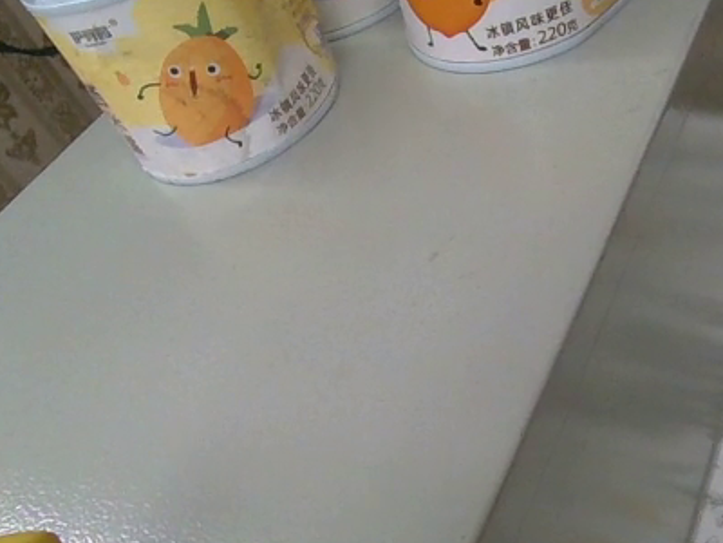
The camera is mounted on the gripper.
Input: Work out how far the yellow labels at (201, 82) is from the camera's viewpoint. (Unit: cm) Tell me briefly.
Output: The distance from the camera to the yellow labels at (201, 82) is 20.1 centimeters.
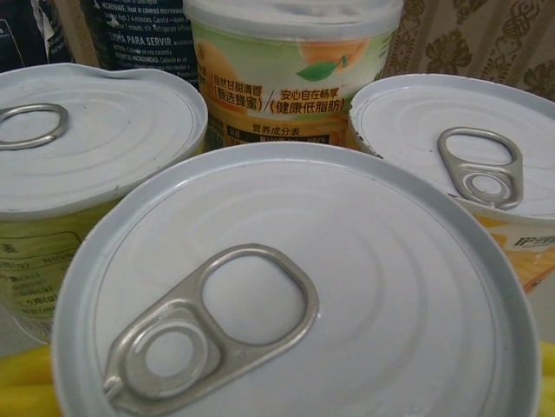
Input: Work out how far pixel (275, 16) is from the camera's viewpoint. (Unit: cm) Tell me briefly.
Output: The distance from the camera to pixel (275, 16) is 9.4 centimeters.
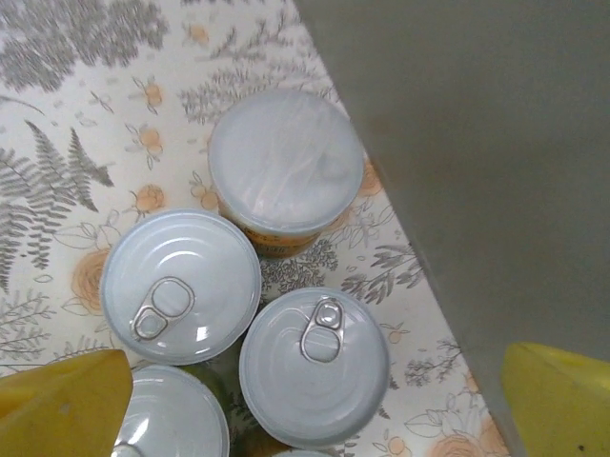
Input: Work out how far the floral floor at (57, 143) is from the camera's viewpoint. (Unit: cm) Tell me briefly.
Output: The distance from the camera to the floral floor at (57, 143) is 24.4 centimeters.
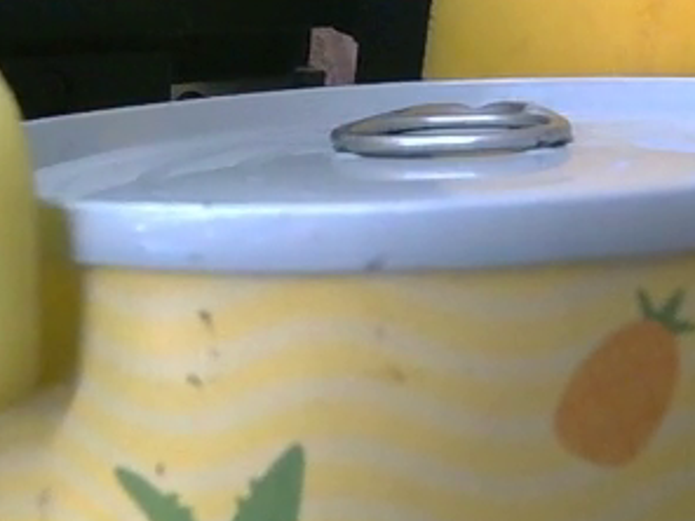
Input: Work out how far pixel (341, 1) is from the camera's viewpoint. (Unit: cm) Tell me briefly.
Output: The distance from the camera to pixel (341, 1) is 14.3 centimeters.
